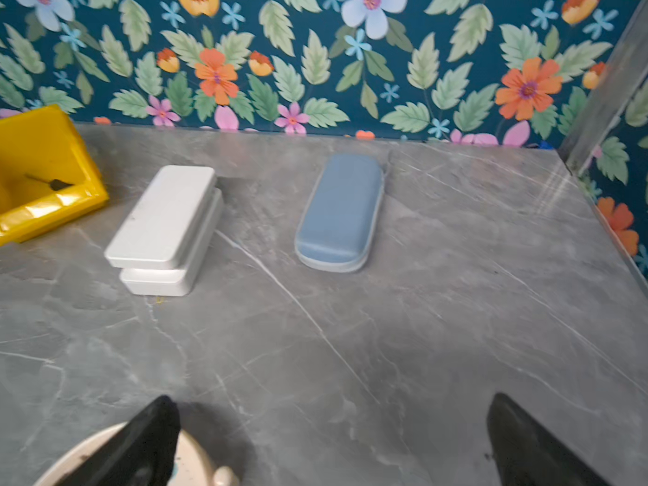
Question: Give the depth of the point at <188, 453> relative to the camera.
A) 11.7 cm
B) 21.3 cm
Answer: B

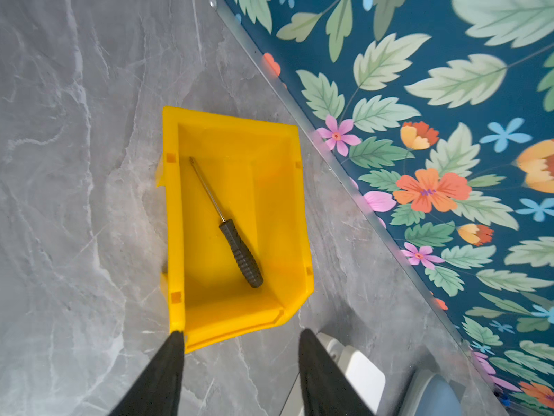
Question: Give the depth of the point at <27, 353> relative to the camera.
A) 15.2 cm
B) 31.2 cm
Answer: A

